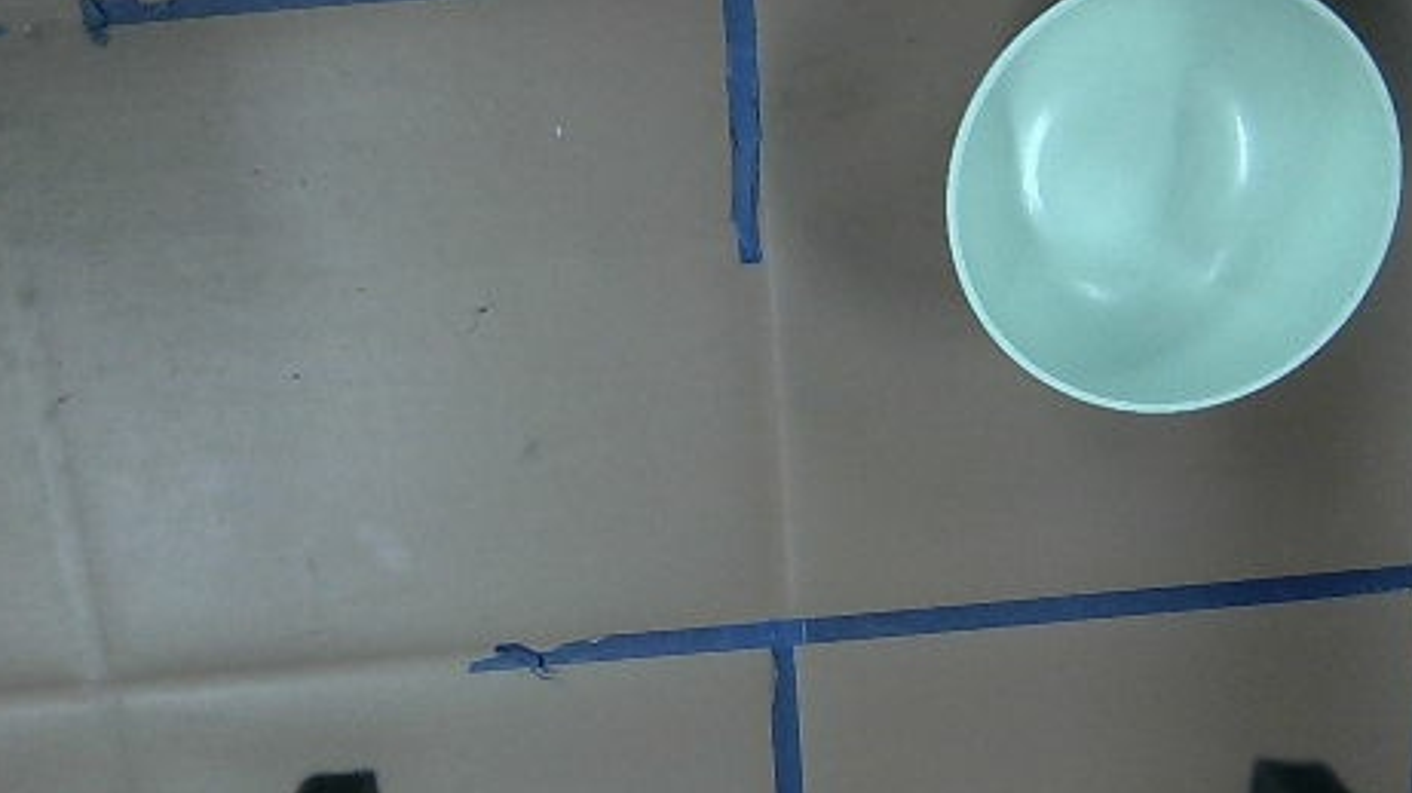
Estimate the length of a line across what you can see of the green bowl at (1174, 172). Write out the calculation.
Actual span ≈ 13.5 cm
Opposite edges: (964, 292), (1383, 82)
Apparent span = sqrt((1383 - 964)^2 + (292 - 82)^2) = 469 px
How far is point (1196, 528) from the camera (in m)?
0.503
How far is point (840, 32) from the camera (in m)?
0.457
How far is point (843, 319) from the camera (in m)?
0.481
